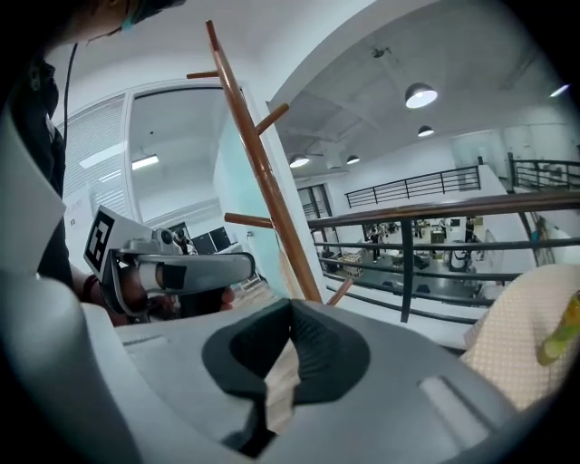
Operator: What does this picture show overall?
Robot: A wide-angle gripper camera view of an upper-floor indoor space, with a wooden stand with pegs, a person holding a device at the left, and a railing overlooking a lower work area.
Operator: Which is farther out, the rack pole at column 264, row 182 or the point at column 270, row 250?
Robot: The more distant is the point at column 270, row 250.
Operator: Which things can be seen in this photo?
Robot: Wooden stand with pegs, railing, ceiling lamps, glass panels, person, handheld device with a black-and-white marker, green-and-yellow object
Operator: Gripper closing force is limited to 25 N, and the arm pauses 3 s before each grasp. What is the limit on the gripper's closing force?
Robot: 25 N
